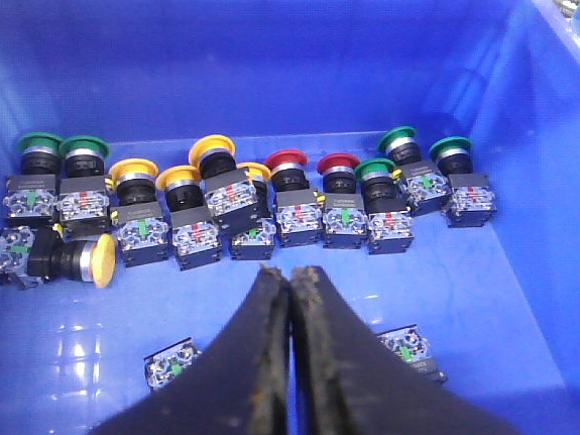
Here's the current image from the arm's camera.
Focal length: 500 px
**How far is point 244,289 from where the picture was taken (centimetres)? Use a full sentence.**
From the lens, point 244,289 is about 39 centimetres away.

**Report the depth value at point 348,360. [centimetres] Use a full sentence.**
In this image, the depth of point 348,360 is roughly 7 centimetres.

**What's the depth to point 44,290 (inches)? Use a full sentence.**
The distance between the lens and point 44,290 is 14 inches.

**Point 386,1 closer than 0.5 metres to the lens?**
yes

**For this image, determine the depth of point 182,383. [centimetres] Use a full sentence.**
Point 182,383 lies at roughly 7 centimetres from the camera.

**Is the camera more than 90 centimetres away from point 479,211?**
no

